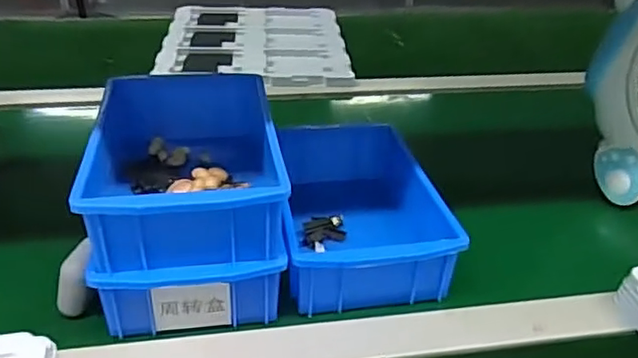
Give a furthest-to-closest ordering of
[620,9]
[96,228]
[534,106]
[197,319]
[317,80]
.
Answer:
[317,80] > [534,106] > [620,9] > [197,319] > [96,228]

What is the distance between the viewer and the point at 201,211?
36.7cm

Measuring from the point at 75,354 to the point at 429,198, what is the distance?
29.3 cm

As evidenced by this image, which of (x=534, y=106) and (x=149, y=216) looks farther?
(x=534, y=106)

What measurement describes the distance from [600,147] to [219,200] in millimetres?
433

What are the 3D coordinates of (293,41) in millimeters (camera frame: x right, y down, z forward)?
(-40, -220, 932)

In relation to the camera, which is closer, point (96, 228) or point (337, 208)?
point (96, 228)

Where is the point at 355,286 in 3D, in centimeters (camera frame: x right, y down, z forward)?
(2.7, 8.0, 43.4)

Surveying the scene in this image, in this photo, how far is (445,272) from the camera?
1.455ft

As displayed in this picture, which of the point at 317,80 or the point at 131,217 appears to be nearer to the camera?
the point at 131,217

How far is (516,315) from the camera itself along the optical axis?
446 mm

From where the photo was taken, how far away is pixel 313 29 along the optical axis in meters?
0.988

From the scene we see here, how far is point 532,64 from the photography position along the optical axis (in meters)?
0.859

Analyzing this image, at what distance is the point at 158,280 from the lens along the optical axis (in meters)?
0.391

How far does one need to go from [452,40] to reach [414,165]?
49.2 centimetres

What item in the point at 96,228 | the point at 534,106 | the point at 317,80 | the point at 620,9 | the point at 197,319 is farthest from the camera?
the point at 317,80

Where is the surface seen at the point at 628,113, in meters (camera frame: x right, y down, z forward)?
(0.302, -0.064, 0.567)

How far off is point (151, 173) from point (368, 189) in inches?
8.52

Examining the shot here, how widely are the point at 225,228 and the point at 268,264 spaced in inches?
1.82

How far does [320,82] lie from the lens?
813mm

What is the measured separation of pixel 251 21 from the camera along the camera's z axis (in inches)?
40.48

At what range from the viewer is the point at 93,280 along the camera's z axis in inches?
14.99

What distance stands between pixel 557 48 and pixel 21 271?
75.3cm
